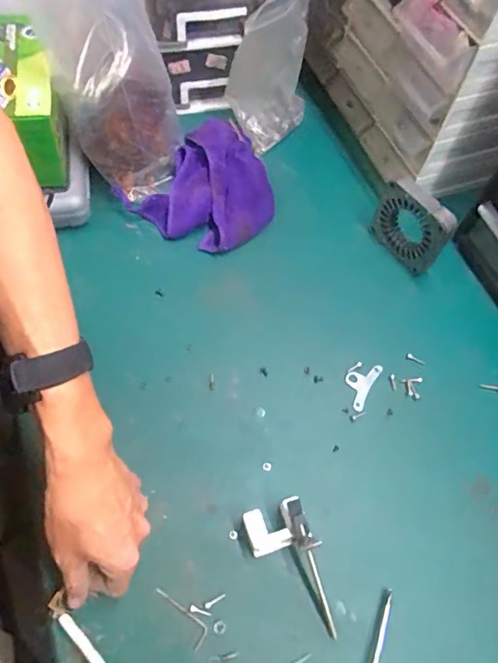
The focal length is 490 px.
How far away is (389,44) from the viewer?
600 millimetres

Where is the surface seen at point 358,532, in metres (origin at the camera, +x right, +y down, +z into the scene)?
(0.104, 0.191, 0.466)

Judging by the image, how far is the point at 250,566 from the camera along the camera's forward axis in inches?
17.41

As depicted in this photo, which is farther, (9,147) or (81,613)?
(81,613)

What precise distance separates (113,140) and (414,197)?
35.1cm

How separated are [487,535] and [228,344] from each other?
0.318 metres

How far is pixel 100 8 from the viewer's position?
53.9cm

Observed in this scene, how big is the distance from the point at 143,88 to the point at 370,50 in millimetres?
306

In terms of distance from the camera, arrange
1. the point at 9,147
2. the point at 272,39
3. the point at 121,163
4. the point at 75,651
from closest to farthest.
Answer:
the point at 9,147 < the point at 75,651 < the point at 121,163 < the point at 272,39

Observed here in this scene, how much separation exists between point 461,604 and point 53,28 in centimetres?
79.0

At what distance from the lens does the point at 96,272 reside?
573mm

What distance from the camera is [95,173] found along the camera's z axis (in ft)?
2.005

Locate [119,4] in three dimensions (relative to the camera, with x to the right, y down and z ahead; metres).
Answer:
(-0.139, -0.351, 0.528)

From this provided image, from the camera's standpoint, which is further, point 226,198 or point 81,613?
point 226,198

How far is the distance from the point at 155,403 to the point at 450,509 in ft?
1.025

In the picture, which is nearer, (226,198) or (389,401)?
(389,401)

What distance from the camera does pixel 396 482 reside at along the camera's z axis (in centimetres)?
49.1

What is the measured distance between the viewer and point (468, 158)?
630 mm

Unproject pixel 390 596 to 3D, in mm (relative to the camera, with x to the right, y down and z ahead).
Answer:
(126, 236, 437)

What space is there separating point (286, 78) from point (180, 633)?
690 mm

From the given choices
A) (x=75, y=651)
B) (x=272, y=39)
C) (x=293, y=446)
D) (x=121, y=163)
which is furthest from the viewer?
(x=272, y=39)

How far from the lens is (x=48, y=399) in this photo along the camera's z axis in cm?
32.8

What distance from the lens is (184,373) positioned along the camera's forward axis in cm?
53.1
